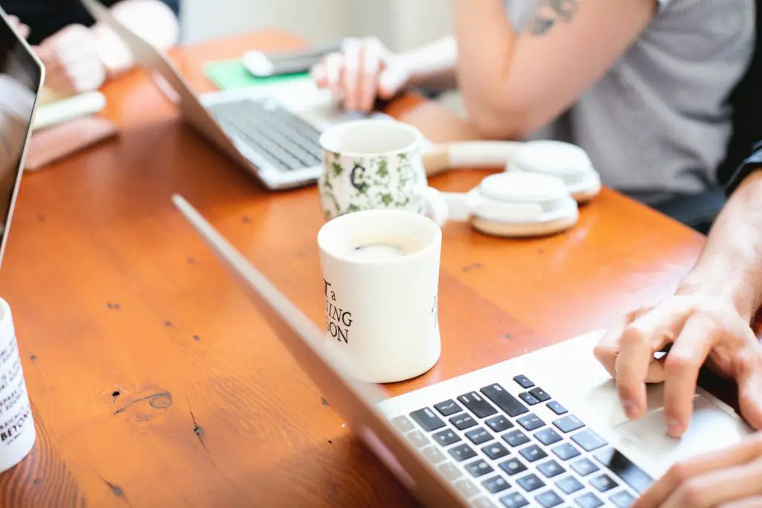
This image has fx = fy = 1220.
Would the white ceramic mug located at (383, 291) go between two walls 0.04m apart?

no

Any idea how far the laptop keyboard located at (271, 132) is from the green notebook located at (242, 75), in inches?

about 10.2in

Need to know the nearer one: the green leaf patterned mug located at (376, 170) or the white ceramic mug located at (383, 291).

the white ceramic mug

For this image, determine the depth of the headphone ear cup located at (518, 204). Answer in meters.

about 1.058m

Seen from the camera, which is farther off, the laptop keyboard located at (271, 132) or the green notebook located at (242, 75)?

the green notebook

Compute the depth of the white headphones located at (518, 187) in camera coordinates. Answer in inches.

about 42.0in

